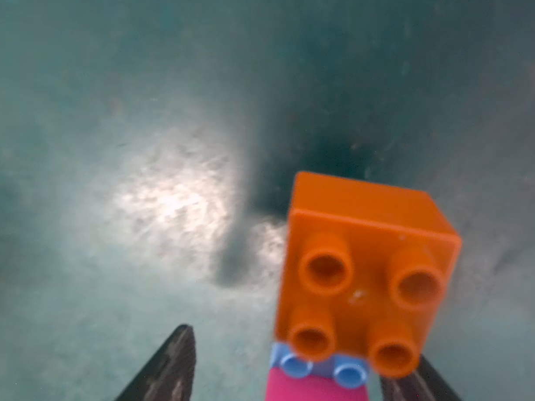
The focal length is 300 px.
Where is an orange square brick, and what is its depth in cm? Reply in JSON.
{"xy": [375, 244], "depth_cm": 5.5}
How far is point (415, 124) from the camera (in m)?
0.086
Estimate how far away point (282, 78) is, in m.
0.086
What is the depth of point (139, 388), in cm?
7.0
